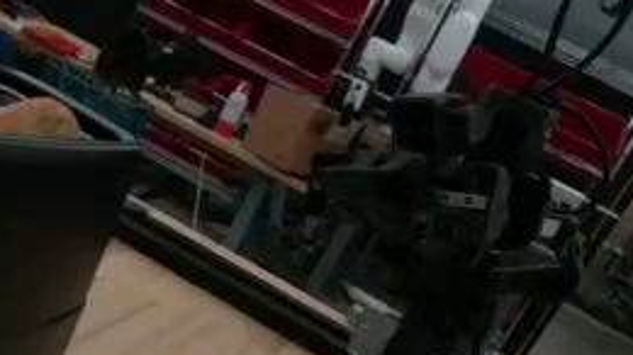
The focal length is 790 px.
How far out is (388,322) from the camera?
2.642ft

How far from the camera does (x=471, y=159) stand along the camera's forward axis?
65.3 cm

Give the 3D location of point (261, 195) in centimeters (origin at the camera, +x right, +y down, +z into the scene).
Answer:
(-22.5, 7.7, 317.4)

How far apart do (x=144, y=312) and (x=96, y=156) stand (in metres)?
0.289

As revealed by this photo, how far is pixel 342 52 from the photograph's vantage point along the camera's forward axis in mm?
4577

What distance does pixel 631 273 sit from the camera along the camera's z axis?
514.9 centimetres

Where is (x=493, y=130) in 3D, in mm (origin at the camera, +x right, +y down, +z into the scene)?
(140, -36, 673)

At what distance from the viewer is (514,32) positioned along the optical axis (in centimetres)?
498.0

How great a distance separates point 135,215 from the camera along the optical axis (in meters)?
0.847

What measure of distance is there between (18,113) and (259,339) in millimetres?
413

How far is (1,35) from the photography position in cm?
300.6

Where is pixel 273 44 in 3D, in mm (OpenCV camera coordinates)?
(-260, -750, 4676)

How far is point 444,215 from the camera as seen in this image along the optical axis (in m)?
0.608

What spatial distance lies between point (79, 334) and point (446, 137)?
31.9 cm

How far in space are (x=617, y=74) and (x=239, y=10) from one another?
219.6 centimetres

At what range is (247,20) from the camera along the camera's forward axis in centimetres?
471.2

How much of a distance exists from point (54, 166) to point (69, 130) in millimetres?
50

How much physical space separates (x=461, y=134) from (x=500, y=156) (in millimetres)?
49
